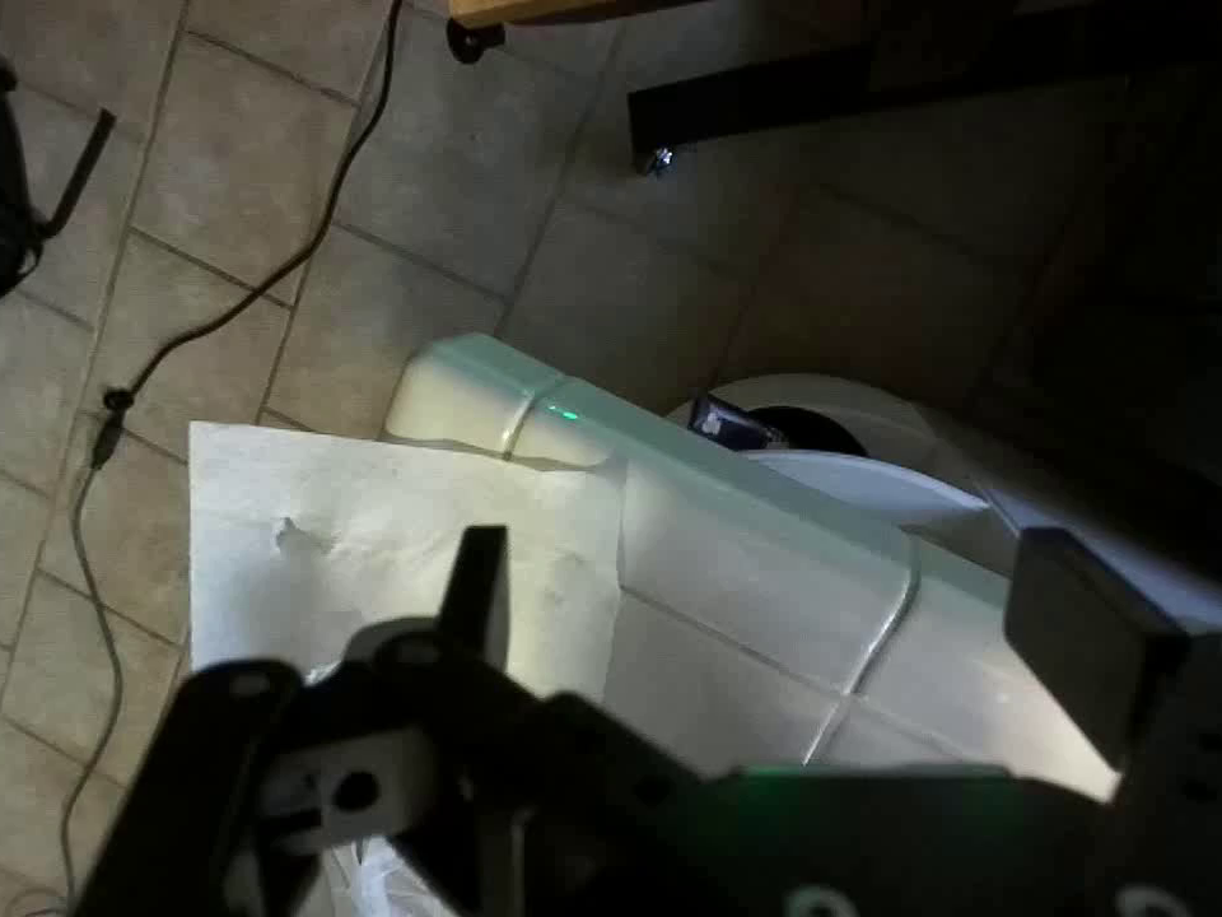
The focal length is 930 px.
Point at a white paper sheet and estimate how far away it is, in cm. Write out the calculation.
Location: (329, 517)
Opposite edges: (191, 544), (616, 578)
Span in pixels = sqrt((616 - 191)^2 + (578 - 544)^2) = 426 px
Physical span: about 17.7 cm
Depth = focal length * physical span / span in pixels = 930 * 17.7 / 426 = 38.6 cm
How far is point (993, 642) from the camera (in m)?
0.332
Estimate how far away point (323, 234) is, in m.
1.433
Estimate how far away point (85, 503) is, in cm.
166.3
